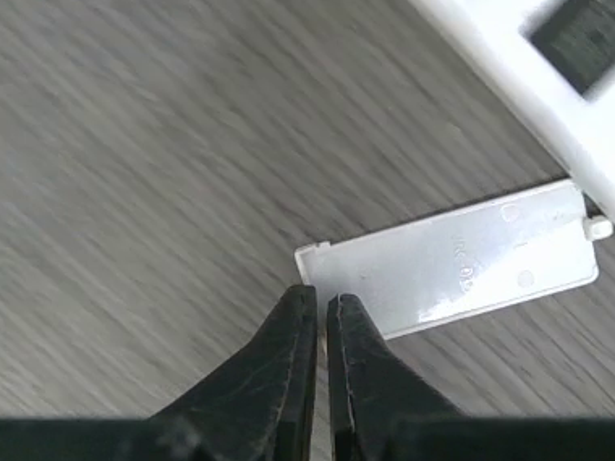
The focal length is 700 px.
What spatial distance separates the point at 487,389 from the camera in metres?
0.16

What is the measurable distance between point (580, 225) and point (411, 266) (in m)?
0.04

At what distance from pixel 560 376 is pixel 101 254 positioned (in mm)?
105

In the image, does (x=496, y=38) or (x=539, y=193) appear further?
(x=539, y=193)

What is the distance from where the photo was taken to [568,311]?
153mm

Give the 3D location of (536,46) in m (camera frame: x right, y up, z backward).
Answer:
(0.041, 0.033, -0.123)

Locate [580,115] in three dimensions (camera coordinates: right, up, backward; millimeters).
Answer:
(50, 21, -125)

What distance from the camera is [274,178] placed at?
146 millimetres

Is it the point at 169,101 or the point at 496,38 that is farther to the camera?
the point at 169,101

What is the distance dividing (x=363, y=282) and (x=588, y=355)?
0.178 feet

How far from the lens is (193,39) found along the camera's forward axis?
0.459 ft

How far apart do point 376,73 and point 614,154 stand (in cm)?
4.8

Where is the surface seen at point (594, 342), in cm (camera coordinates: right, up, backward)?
(6.5, -2.5, -15.5)

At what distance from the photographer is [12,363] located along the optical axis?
0.16 metres

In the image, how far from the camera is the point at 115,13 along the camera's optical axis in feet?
0.46

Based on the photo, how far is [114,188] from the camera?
14.7 cm

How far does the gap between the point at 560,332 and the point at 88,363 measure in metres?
0.10

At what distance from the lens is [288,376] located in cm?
9.7

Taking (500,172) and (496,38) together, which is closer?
(496,38)

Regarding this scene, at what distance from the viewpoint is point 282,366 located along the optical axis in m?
0.10

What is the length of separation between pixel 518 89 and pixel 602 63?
0.051ft
